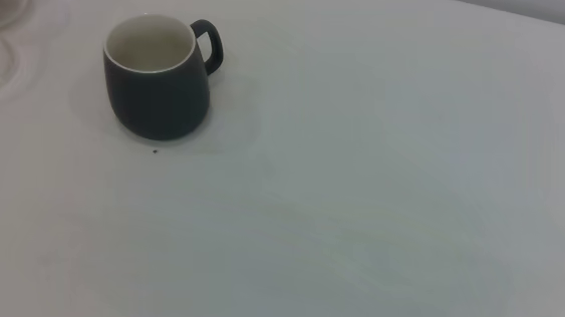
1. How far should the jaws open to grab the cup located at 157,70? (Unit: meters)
0.091 meters
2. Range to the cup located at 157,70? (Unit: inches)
20.9 inches
